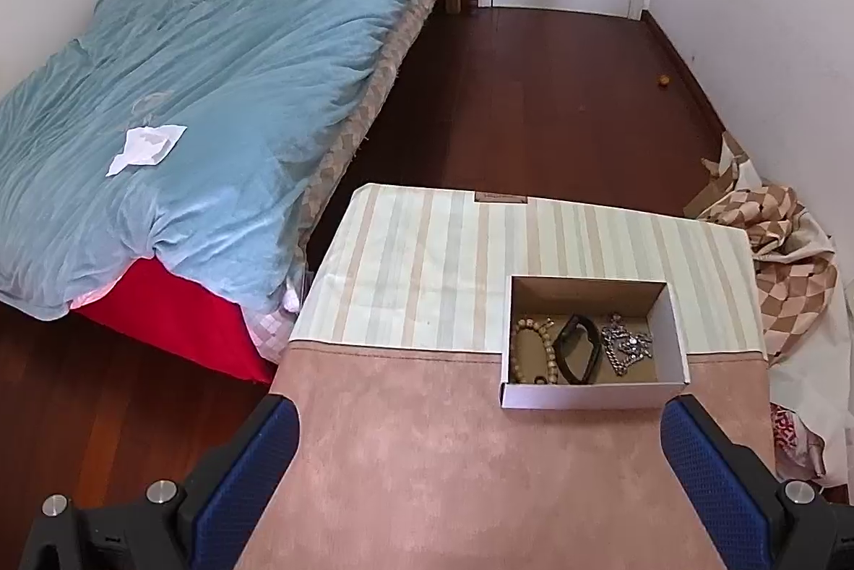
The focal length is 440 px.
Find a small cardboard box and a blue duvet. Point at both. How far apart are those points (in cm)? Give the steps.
Small cardboard box: at (644, 304), depth ≈ 47.6 cm
Blue duvet: at (251, 36), depth ≈ 72.5 cm
Difference across the image ≈ 82.3 cm
Depth difference = 72.5 − 47.6 = 24.9 cm
Straight-line distance = √(difference across the image² + depth difference²) = √(82.3² + 24.9²) = 86.0 cm
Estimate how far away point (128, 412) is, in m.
0.815
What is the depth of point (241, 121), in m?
0.504
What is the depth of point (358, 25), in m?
0.767
